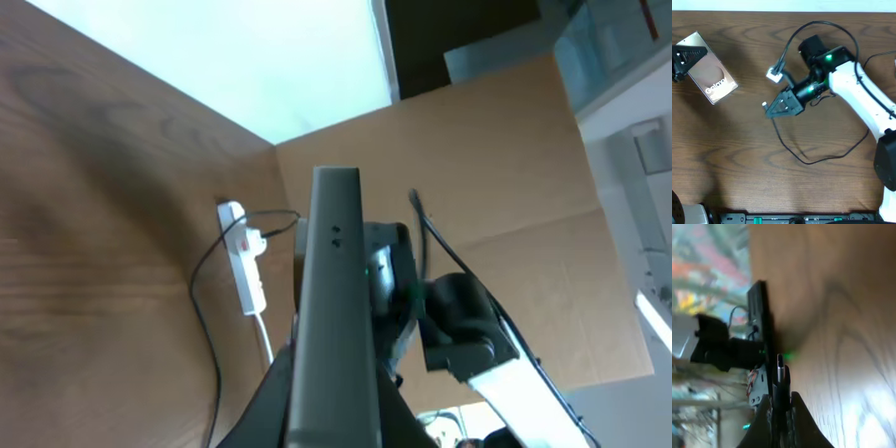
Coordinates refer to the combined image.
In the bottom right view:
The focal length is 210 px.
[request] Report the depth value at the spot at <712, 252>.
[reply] 89.4 cm
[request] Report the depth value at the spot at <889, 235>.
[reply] 28.9 cm
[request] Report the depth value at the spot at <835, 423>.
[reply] 29.7 cm
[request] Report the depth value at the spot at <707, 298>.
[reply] 117.2 cm
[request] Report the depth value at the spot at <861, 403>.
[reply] 27.3 cm
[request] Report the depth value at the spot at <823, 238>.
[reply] 39.2 cm
